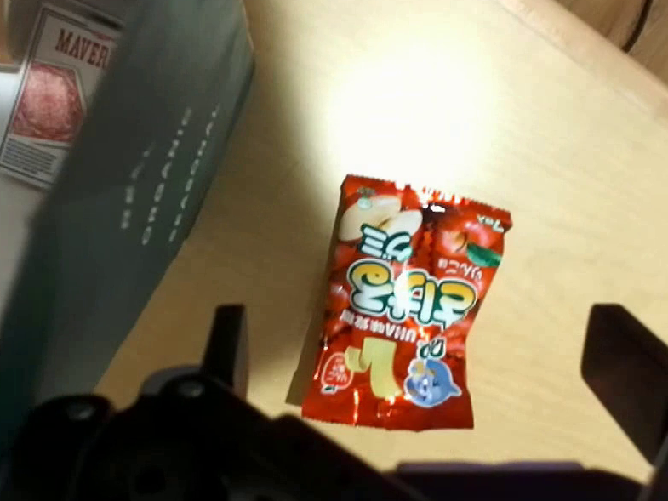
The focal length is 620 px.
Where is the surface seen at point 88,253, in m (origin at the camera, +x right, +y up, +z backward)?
(-0.051, -0.001, -0.127)

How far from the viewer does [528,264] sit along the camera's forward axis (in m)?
0.391

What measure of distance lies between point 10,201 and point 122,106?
264mm

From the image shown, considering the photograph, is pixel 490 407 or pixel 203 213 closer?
pixel 203 213

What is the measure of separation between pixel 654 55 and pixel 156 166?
4.117 feet

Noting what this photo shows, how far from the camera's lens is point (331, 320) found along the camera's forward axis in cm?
35.9

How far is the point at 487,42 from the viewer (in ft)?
1.200

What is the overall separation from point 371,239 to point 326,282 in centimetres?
3.8

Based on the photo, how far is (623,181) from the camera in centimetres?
39.1

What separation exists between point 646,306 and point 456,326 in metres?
0.133

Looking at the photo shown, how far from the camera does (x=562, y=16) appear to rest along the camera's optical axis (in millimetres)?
370

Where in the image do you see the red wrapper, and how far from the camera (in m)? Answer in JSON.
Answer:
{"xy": [406, 300], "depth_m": 0.358}

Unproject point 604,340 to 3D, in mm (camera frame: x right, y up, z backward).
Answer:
(65, -22, -154)

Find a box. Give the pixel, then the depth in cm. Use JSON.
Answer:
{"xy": [53, 97], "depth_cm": 33.2}

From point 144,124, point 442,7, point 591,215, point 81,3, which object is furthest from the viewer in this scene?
point 591,215

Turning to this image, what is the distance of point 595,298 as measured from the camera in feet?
1.317

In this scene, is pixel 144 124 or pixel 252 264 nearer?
pixel 144 124

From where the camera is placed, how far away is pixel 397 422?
14.29 inches

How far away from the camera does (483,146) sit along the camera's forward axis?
37.5cm
